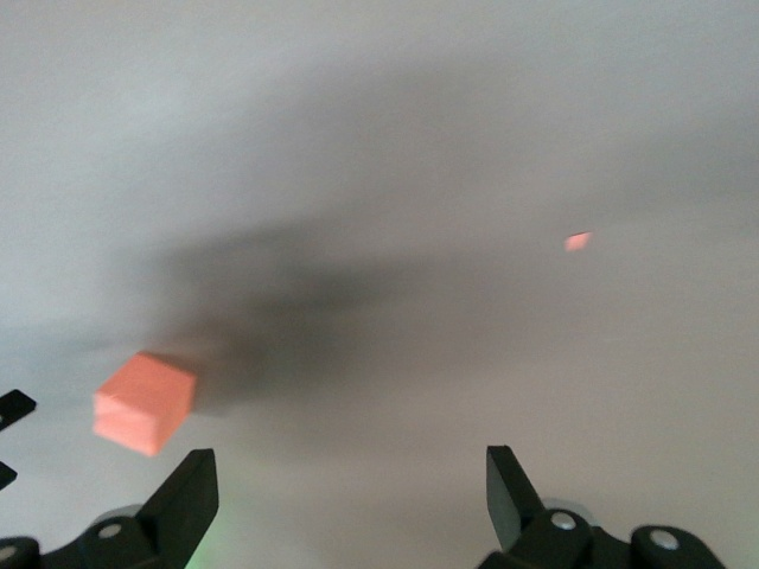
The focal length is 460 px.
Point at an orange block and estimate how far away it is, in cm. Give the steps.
Location: (144, 403)
Edges: (123, 444), (160, 361)
Apparent size = √((160 - 123)² + (444 - 361)²) = 91 px
Actual size ≈ 7.6 cm
Depth = focal length · actual size / apparent size = 460 · 7.6 / 91 = 38.4 cm
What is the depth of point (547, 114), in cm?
27.6
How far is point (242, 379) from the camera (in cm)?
44.8
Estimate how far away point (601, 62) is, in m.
0.26
